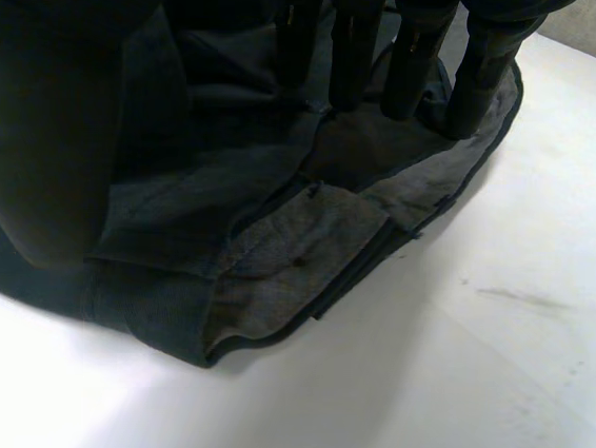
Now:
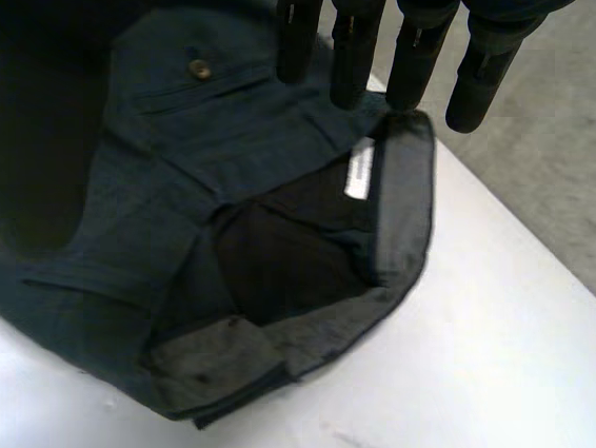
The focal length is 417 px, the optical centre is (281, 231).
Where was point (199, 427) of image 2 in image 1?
[317, 318]
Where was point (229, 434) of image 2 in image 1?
[354, 315]
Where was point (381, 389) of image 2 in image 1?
[513, 235]
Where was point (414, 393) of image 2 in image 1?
[553, 233]
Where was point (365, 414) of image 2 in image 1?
[507, 264]
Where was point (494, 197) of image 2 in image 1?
[552, 41]
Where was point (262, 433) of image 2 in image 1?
[394, 306]
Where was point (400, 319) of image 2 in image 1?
[503, 166]
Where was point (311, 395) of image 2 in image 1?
[434, 257]
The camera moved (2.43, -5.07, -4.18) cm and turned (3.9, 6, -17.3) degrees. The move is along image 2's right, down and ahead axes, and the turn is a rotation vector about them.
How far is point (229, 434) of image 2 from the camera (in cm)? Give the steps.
Match in image 1: (354, 315)
Lens distortion: small
With the camera's turn undone = (354, 315) rotated by (-3.9, -6, 17.3) degrees = (279, 355)
Disparity in y = 355 - 434 = -79 px
Pixels from centre = 355 - 231 = 124 px
Depth = (focal length · move down - pixels from centre · move ahead) / disparity = (417 · (-5.07) - 124 · (-4.18)) / (-79) = (-2114.19 - (-518.32)) / (-79) = -1595.87 / (-79) = 20.2 cm
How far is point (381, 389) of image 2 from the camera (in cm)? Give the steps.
Match in image 1: (513, 235)
Lens distortion: small
With the camera's turn undone = (513, 235) rotated by (-3.9, -6, 17.3) degrees = (446, 322)
Disparity in y = 322 - 389 = -67 px
Pixels from centre = 322 - 231 = 91 px
Depth = (focal length · move down - pixels from centre · move ahead) / disparity = (417 · (-5.07) - 91 · (-4.18)) / (-67) = (-2114.19 - (-380.38)) / (-67) = -1733.81 / (-67) = 25.9 cm
